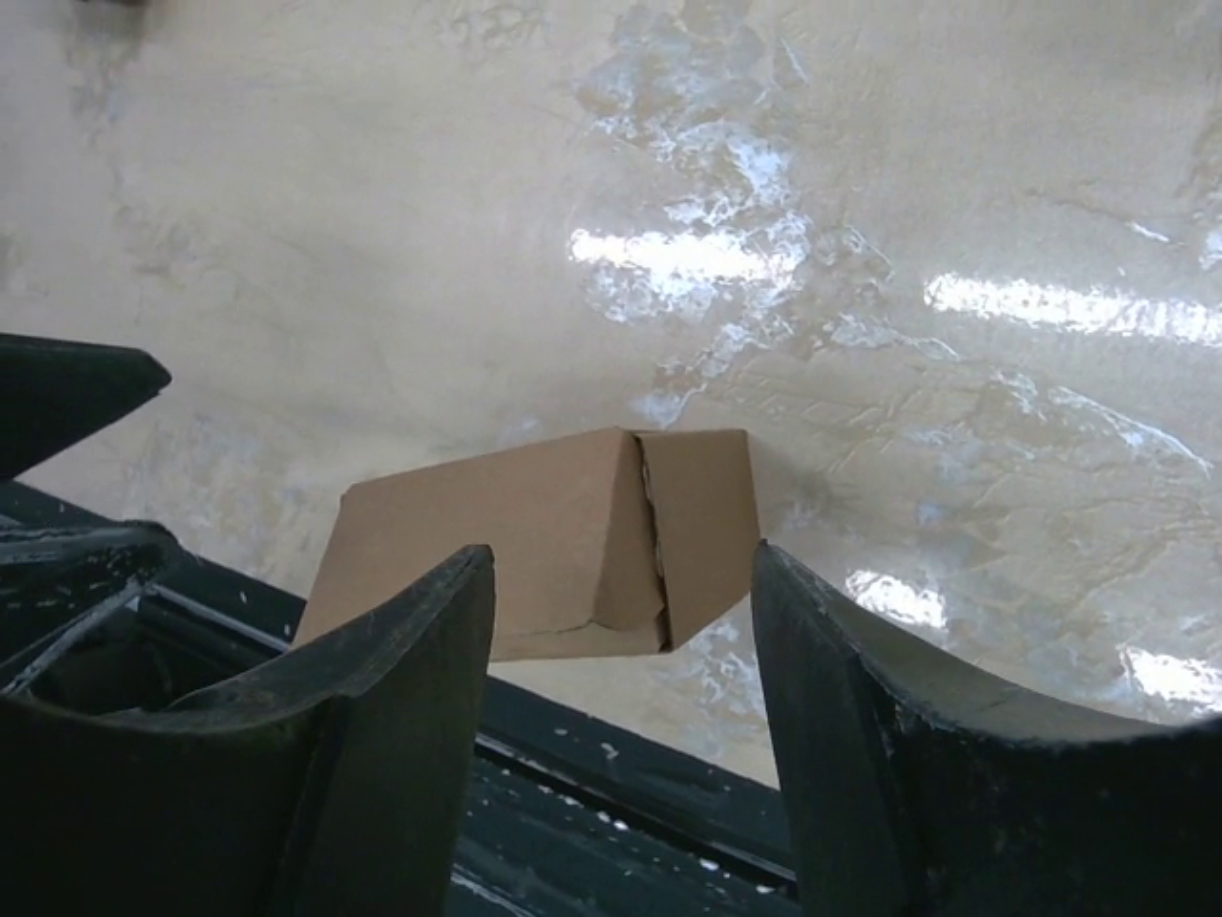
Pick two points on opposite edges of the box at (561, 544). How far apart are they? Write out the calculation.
True size ≈ 15.2 cm
Endpoints: (323, 555), (758, 536)
Size in pixels = sqrt((758 - 323)^2 + (555 - 536)^2) = 435 px
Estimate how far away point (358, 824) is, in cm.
7.4
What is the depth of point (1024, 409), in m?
0.254
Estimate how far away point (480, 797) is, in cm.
36.1
